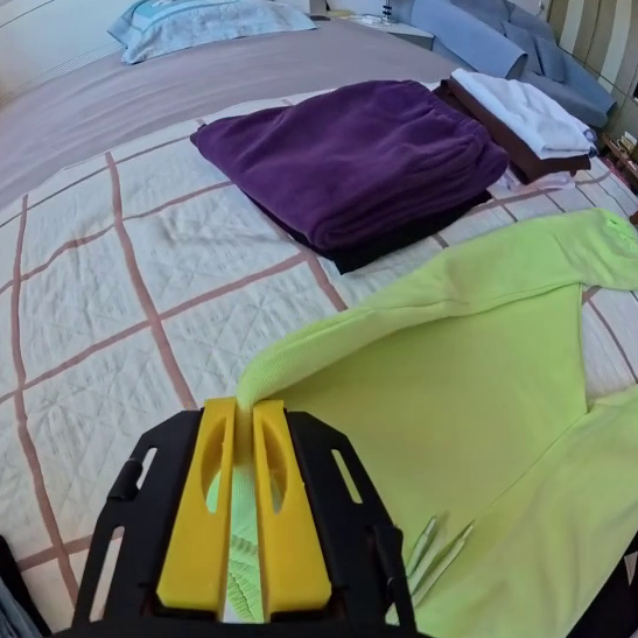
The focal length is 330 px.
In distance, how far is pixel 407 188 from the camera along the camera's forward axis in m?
0.396

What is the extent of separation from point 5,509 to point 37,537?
61 millimetres

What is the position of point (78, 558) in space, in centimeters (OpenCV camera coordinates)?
(-22.6, 22.5, 19.6)

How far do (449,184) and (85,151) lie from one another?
2.387ft

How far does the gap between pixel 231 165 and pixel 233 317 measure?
0.778 feet

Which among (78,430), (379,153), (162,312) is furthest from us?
(379,153)

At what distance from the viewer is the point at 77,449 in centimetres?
25.8

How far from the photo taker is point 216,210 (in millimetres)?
459

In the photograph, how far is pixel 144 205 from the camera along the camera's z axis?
465 millimetres

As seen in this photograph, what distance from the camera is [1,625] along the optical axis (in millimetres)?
101

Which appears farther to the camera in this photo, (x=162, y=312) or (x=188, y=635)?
(x=162, y=312)

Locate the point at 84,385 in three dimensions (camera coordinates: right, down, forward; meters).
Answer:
(-0.261, 0.064, 0.297)

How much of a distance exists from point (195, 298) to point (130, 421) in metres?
0.163

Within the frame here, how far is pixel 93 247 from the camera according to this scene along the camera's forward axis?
1.347 ft

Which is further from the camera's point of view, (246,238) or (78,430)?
(246,238)

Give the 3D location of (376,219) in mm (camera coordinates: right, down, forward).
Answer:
(72, -121, 402)

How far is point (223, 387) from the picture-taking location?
0.317m

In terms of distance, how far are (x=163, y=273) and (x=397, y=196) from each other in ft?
0.998

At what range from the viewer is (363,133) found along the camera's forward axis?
459 mm

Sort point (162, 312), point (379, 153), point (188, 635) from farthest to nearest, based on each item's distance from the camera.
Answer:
1. point (379, 153)
2. point (162, 312)
3. point (188, 635)

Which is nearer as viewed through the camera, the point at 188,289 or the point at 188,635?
the point at 188,635

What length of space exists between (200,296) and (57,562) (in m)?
0.342

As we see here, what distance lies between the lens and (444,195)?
465 mm
